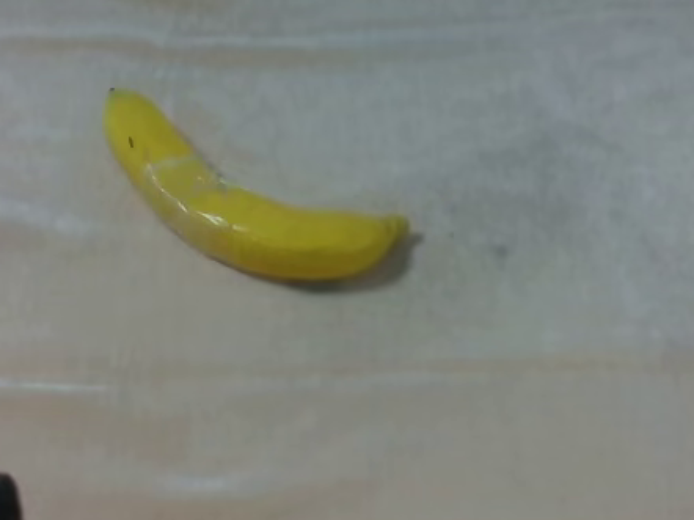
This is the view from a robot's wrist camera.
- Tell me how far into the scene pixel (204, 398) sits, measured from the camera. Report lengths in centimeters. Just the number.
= 41.0
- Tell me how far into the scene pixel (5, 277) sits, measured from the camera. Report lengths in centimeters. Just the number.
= 45.8
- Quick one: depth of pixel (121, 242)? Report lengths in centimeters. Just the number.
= 47.2
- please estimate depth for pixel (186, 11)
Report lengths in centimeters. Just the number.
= 61.1
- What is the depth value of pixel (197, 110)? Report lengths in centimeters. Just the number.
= 54.4
